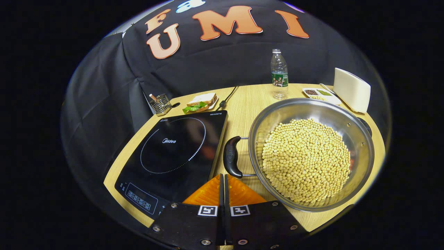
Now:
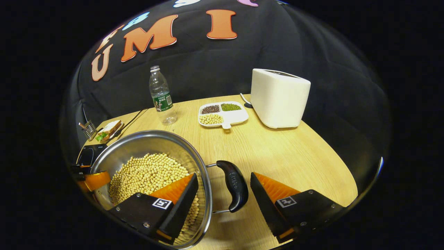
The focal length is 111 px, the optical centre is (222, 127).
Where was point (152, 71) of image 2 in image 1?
[274, 53]
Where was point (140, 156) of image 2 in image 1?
[287, 122]
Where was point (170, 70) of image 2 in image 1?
[260, 55]
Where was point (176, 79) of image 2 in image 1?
[267, 64]
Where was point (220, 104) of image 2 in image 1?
[314, 89]
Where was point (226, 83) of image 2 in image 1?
[307, 73]
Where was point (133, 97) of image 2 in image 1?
[218, 75]
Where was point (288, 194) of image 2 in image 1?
on the gripper
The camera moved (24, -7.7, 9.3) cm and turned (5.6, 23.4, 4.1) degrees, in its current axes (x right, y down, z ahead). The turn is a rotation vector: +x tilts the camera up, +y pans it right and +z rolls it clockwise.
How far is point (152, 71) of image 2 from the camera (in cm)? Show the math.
Match in image 1: (274, 53)
Lens distortion: too large to triangulate
Depth by eye ≈ 23.7 cm
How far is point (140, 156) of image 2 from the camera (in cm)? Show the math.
Match in image 1: (287, 122)
Lens distortion: too large to triangulate
Depth by eye ≈ 19.7 cm
